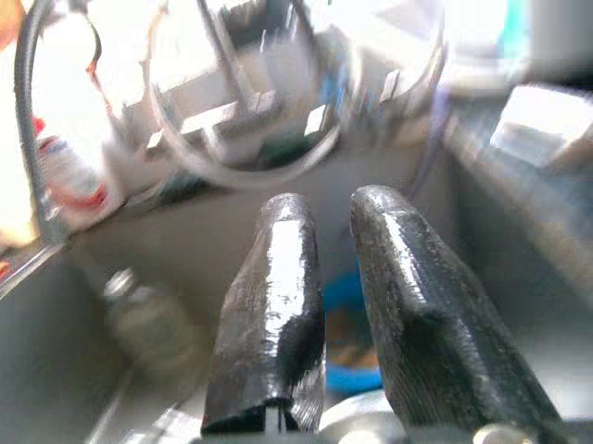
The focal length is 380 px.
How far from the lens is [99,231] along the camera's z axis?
1.634ft

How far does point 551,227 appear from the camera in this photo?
0.618ft

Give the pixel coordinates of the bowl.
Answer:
(347, 334)

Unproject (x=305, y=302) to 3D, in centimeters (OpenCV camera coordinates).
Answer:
(0.1, 1.4, 5.9)

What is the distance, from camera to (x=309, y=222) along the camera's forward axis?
3.13 inches

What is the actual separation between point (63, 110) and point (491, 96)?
20.26 inches

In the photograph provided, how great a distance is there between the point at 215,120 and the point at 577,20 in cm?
33.4

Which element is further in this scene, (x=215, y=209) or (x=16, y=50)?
(x=215, y=209)

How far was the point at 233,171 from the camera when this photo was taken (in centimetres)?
43.0

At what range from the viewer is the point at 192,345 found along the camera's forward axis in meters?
0.520

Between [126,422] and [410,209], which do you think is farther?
[126,422]

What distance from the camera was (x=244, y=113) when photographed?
0.418 metres

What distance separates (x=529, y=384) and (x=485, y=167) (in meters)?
0.236

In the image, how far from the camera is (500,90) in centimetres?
33.0

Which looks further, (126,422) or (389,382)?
(126,422)

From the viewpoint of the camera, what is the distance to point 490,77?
34.4 centimetres

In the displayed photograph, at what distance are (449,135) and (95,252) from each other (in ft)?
1.549

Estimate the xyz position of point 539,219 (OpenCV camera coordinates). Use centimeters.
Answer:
(13.1, 0.2, 19.7)
